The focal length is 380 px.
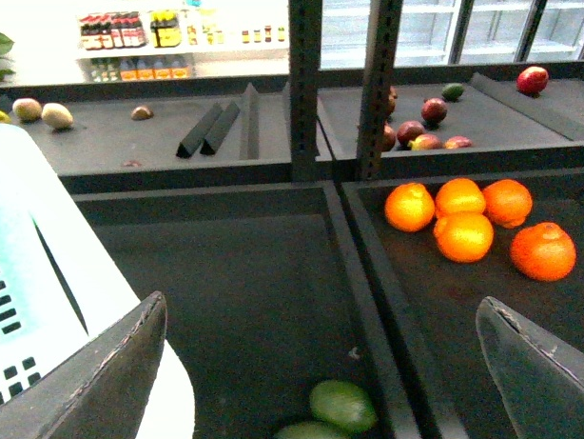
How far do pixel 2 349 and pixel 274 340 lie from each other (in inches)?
13.68

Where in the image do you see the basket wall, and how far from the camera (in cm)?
(24, 275), 32.3 cm

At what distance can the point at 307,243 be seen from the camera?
30.41 inches

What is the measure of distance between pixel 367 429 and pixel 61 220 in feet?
1.313

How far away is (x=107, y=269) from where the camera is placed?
0.604ft

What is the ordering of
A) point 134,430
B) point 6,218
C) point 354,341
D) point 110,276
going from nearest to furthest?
point 134,430 < point 110,276 < point 6,218 < point 354,341

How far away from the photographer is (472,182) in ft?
2.533

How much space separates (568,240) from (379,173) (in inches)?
14.38

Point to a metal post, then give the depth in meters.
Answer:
(305, 85), 0.719 meters

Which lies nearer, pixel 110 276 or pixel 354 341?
pixel 110 276

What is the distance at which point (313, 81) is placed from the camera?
2.352 ft

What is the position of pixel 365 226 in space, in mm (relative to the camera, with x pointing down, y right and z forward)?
(12, 137, 705)

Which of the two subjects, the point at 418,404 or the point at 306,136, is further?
the point at 306,136

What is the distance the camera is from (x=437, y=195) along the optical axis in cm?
80.3

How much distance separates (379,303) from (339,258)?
13.4 cm

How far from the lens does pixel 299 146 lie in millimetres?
795

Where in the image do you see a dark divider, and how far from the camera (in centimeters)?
[376, 275], 60.3 centimeters

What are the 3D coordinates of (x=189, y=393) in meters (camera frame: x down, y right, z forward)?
(0.064, -0.038, 0.137)

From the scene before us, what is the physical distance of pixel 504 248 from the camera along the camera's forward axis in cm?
72.1

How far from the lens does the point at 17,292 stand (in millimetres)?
327
